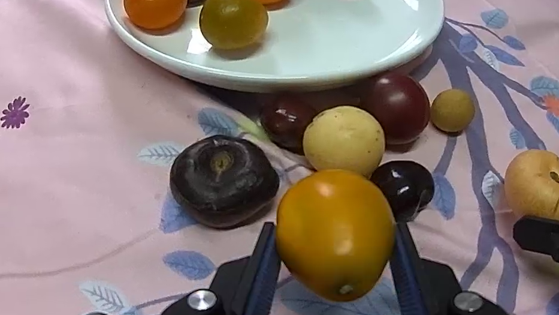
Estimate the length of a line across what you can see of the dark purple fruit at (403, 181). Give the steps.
Physical size ≈ 2.7 cm
Opposite edges: (391, 161), (421, 209)
Size in the image = √((421 - 391)² + (209 - 161)²) = 57 px
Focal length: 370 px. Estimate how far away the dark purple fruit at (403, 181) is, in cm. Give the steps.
Distance = focal length × physical size / size in the image = 370 × 2.7 / 57 = 17.5 cm
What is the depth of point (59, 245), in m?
0.134
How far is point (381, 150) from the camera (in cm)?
16.9
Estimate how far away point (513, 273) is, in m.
0.161
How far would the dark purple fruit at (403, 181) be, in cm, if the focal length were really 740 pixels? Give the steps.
Distance = focal length × physical size / size in the image = 740 × 2.7 / 57 = 35.1 cm
